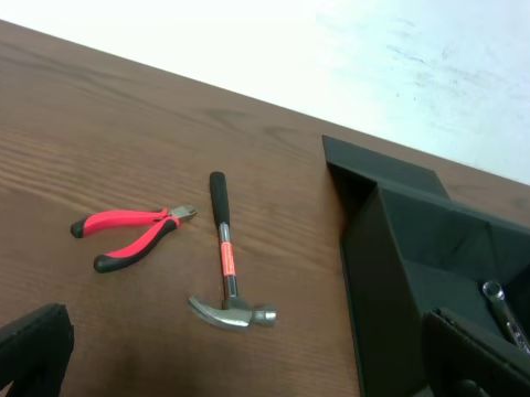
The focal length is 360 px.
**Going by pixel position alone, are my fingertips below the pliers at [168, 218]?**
Yes.

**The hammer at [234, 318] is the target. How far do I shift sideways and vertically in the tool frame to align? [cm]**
To line the gripper up with the hammer at [234, 318] in its own frame, it should move 0.9 cm to the left and 12.3 cm down.

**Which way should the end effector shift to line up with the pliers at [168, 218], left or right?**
Looks like left.

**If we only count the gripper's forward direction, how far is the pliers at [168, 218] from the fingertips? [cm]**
20.6 cm in the pointing direction.

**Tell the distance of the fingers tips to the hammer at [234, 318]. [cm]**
The hammer at [234, 318] is 17.8 cm away.

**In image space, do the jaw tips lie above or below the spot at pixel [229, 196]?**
The jaw tips appear below the spot at pixel [229, 196] in the image.

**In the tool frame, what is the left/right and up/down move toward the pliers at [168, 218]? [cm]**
Go 7.0 cm to the left and 8.3 cm down.

